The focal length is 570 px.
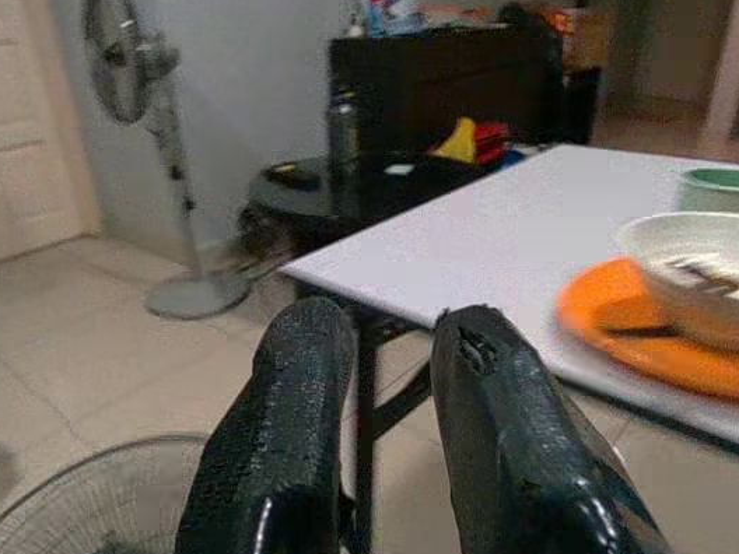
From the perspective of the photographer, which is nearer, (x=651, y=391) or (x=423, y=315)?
(x=651, y=391)

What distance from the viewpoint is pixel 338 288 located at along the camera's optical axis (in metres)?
0.54

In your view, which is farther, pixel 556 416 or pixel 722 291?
pixel 722 291

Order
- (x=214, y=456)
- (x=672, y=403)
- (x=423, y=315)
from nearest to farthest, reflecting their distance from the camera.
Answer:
(x=214, y=456) < (x=672, y=403) < (x=423, y=315)

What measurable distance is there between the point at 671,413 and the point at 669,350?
0.07 meters

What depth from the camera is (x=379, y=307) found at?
0.51 meters

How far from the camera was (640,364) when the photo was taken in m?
0.39

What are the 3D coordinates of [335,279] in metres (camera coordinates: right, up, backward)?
(-0.034, -0.002, -0.556)

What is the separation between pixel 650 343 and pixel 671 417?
0.238ft

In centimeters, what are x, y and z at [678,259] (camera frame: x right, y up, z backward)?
(23.9, 1.3, -45.4)

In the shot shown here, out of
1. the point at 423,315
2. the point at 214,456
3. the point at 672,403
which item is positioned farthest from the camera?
the point at 423,315

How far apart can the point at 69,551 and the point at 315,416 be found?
62.6 centimetres

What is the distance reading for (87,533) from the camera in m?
0.56

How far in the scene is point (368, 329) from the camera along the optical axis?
569 mm

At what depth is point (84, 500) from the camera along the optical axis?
22.01 inches

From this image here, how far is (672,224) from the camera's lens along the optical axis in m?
0.46

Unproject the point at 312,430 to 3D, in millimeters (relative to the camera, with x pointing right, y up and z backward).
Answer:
(-6, -17, -63)

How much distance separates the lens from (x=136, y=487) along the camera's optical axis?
0.58 m

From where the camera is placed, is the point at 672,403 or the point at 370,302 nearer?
the point at 672,403

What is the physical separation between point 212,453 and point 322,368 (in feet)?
0.05

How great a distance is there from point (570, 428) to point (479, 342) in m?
0.02

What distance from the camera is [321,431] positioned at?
6.4 cm

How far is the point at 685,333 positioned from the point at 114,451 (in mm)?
523
